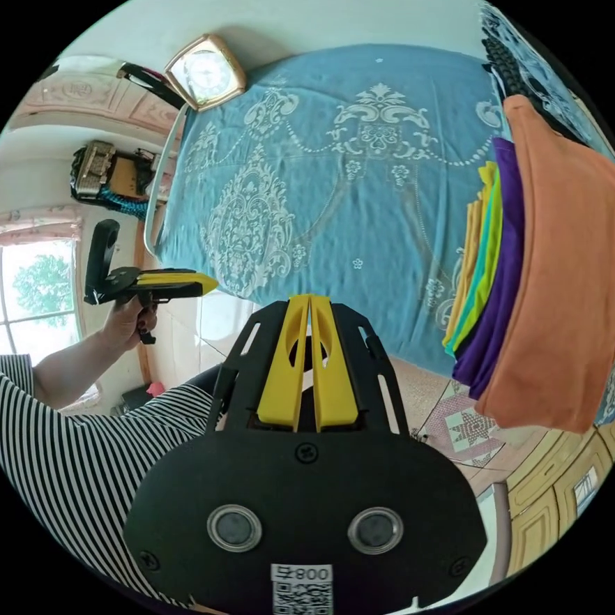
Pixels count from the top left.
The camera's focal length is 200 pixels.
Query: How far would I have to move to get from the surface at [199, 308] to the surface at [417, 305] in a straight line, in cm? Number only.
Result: 245.0
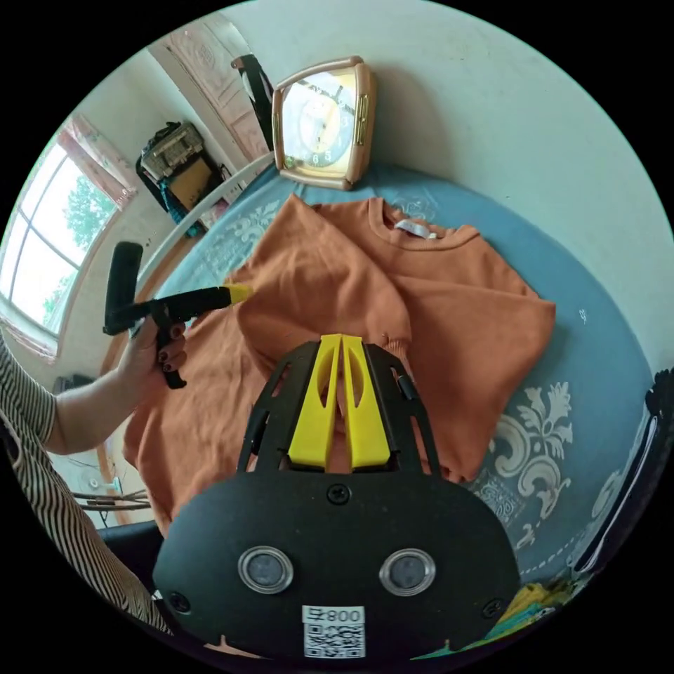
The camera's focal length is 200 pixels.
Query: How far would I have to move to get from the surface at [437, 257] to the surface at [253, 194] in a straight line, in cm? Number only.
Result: 94.7
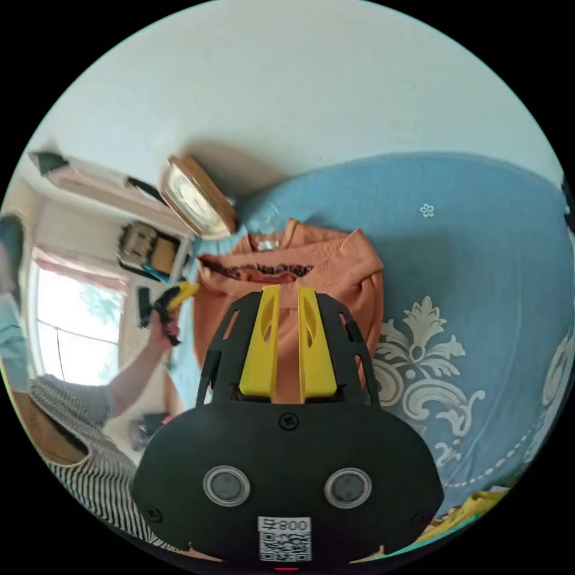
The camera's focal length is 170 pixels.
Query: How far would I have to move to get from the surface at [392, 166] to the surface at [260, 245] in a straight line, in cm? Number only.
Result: 49.8
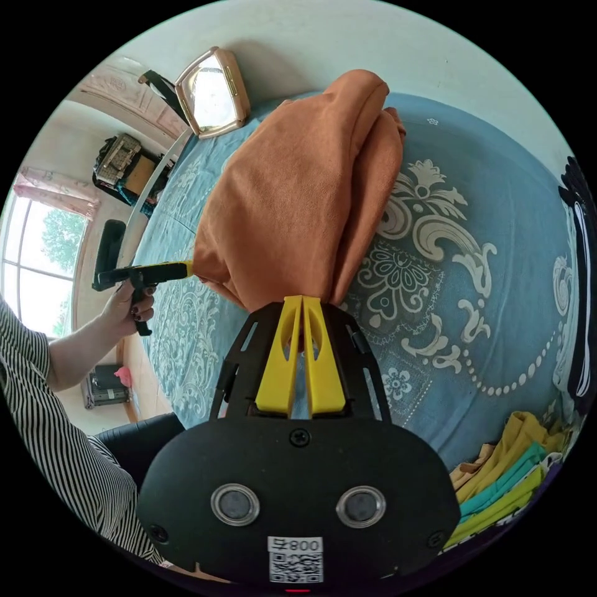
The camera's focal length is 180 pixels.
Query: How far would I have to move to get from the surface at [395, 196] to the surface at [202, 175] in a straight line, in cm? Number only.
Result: 82.4
